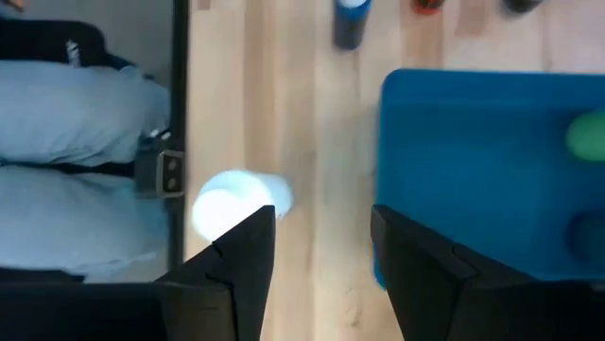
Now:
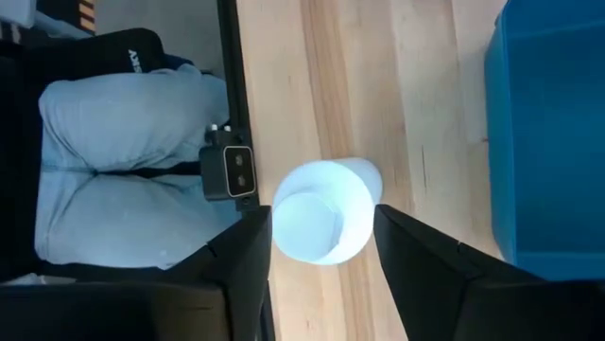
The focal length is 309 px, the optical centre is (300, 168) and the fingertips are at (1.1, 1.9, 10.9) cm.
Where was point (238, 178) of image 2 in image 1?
[170, 181]
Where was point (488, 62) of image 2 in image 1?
[378, 115]
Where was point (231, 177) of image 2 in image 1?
[164, 179]
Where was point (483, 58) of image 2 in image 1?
[376, 111]
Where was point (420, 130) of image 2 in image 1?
[326, 158]
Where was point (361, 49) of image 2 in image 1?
[288, 87]
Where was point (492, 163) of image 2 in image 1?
[374, 192]
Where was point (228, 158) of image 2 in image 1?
[164, 162]
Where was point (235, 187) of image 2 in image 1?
[167, 188]
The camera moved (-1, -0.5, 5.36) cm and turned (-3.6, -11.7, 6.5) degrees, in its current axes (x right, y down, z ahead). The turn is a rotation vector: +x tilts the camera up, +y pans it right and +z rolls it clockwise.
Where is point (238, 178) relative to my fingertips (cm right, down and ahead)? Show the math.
Match in image 1: (170, 181)
Lens distortion: small
With the camera's turn undone = (170, 181) rotated by (3.6, 11.7, -6.5) degrees = (240, 172)
Shift in y = 172 - 178 = -6 px, too small to triangulate
Depth by eye: about 26.0 cm
Right of the camera = (x - centre x) * depth / focal length = (238 - 300) * 26.0 / 309 = -5.2 cm
Down from the camera = (y - centre y) * depth / focal length = (178 - 168) * 26.0 / 309 = 0.8 cm
From the fingertips = (right, down, depth) - fingertips = (-5.2, 0.8, 26.0) - (1.1, 1.9, 10.9) = (-6.3, -1.1, 15.1) cm
Between the fingers? no
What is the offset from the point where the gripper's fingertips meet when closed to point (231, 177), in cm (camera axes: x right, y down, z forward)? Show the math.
Match in image 1: (164, 179)
Lens distortion: small
With the camera's turn undone = (164, 179) rotated by (3.6, 11.7, -6.5) degrees = (235, 170)
Shift in y = 170 - 177 = -7 px, too small to triangulate
Depth by eye: about 24.9 cm
Right of the camera = (x - centre x) * depth / focal length = (231 - 300) * 24.9 / 309 = -5.6 cm
Down from the camera = (y - centre y) * depth / focal length = (177 - 168) * 24.9 / 309 = 0.7 cm
From the fingertips = (right, down, depth) - fingertips = (-5.6, 0.7, 24.9) - (1.1, 1.9, 10.9) = (-6.7, -1.2, 14.0) cm
Between the fingers? no
